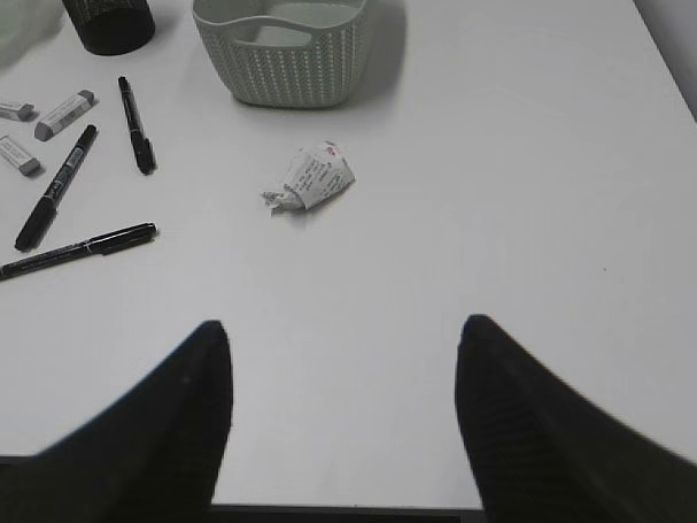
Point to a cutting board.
Cutting board not visible.
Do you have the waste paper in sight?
Yes.
